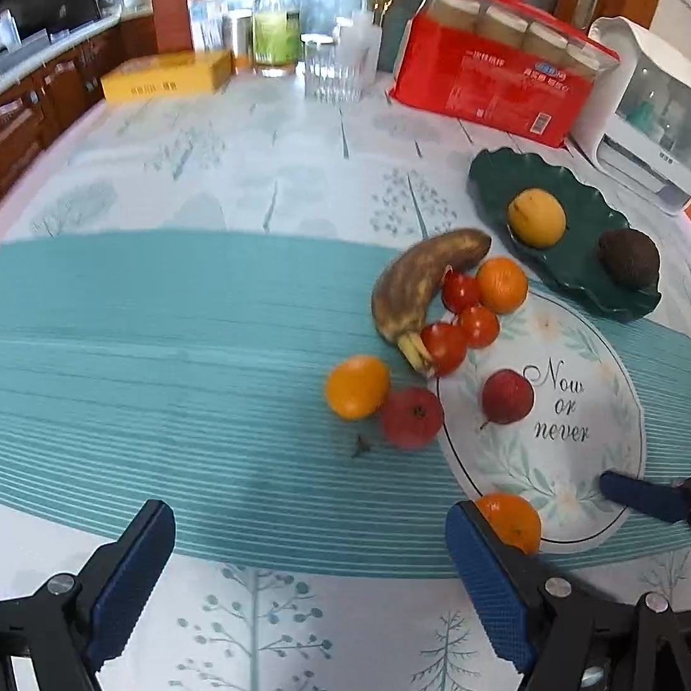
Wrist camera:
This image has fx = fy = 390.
The dark green leaf-shaped dish appears at a camera distance of 29 cm.
The red apple is roughly 3 cm across.
The brown banana at (424, 275) and the white round plate at (585, 480) are 17 cm apart.
